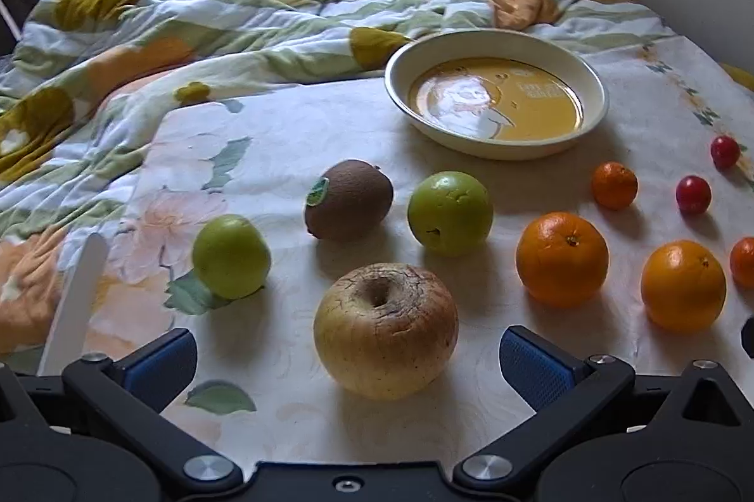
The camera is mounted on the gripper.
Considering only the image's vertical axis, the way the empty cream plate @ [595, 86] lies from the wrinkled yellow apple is up.
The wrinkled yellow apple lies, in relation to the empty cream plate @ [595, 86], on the left side of it in the image.
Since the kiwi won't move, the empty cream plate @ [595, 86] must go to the left in the image to meet it.
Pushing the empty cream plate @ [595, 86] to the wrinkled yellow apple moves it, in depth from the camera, closer
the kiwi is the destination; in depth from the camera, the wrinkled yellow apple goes farther
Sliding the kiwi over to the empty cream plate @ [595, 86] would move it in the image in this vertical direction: up.
